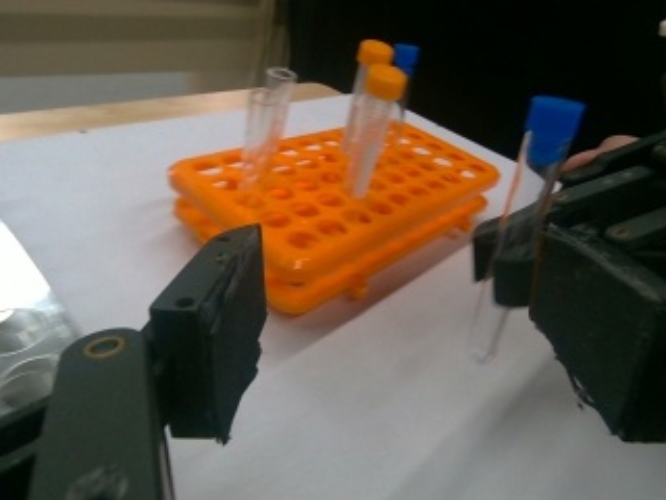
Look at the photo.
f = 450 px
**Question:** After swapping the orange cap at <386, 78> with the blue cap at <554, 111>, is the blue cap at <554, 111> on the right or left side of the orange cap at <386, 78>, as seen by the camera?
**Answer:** Left

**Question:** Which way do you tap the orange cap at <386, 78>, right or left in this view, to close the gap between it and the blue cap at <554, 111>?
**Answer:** Right

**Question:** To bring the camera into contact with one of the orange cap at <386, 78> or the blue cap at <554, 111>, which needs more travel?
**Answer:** The orange cap

